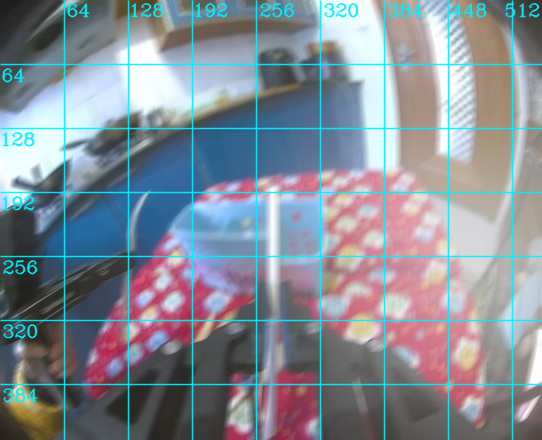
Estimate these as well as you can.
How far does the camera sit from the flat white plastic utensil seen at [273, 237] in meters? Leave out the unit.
0.126

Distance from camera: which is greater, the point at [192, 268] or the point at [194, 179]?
point at [194, 179]

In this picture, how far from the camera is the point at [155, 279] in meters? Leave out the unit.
0.349

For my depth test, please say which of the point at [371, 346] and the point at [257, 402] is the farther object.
point at [257, 402]

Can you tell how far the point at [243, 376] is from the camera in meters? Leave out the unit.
0.189

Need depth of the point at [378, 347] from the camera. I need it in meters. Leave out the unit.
0.064

